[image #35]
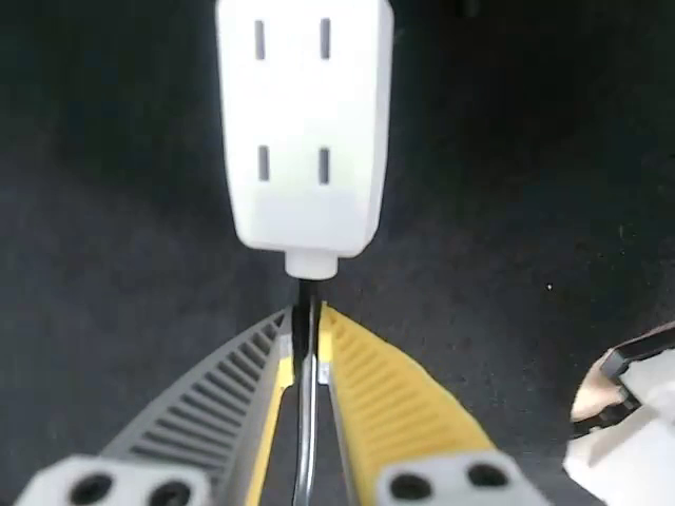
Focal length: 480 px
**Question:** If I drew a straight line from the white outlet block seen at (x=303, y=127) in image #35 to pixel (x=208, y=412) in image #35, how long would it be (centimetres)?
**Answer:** 5.6 cm

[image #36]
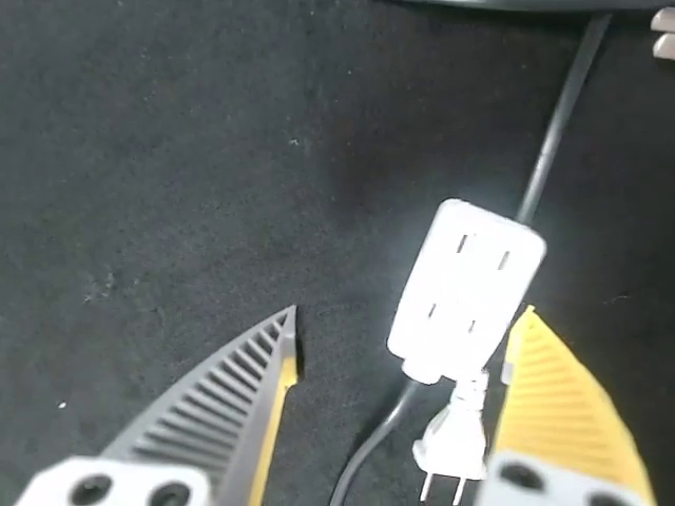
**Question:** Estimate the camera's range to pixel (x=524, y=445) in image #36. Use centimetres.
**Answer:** 8.1 cm

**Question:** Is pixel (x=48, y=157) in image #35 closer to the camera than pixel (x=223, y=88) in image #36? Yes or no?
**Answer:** yes

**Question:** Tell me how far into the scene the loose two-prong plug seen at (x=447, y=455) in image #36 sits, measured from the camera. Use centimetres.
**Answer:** 16.7 cm

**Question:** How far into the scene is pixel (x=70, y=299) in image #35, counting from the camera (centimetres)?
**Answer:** 13.2 cm

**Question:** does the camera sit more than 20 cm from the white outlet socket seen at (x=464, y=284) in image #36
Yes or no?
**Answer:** no

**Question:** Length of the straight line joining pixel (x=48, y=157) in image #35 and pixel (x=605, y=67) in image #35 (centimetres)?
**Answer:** 14.2 cm

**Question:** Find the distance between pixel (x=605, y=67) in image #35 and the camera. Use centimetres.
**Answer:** 12.9 cm

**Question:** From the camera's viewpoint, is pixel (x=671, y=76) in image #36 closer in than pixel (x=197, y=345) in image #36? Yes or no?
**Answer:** yes

